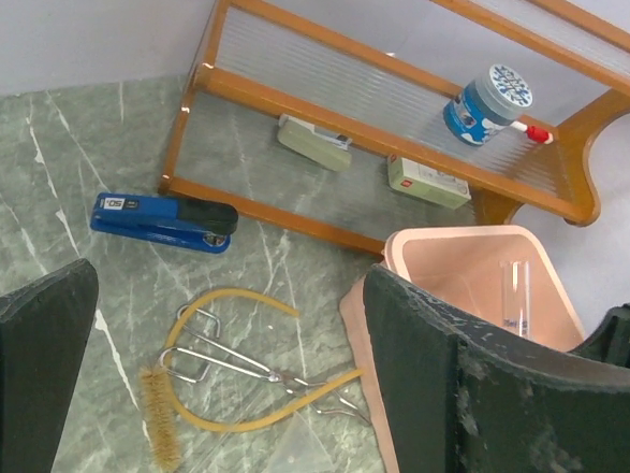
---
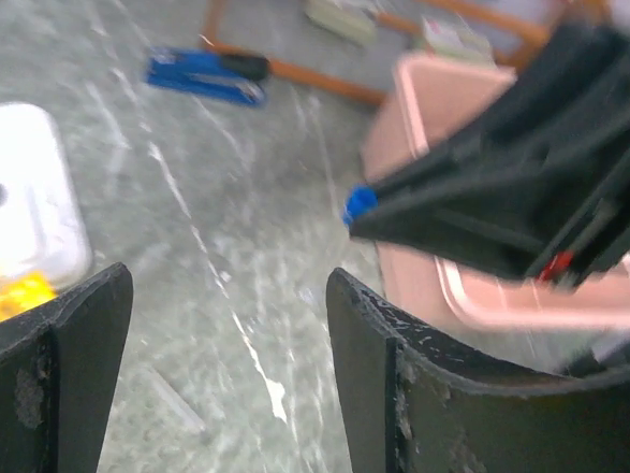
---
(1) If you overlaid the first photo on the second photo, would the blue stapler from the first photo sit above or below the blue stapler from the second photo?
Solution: below
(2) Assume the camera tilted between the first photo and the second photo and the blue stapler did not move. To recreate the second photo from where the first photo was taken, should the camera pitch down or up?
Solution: down
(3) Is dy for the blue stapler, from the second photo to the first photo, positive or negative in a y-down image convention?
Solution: positive
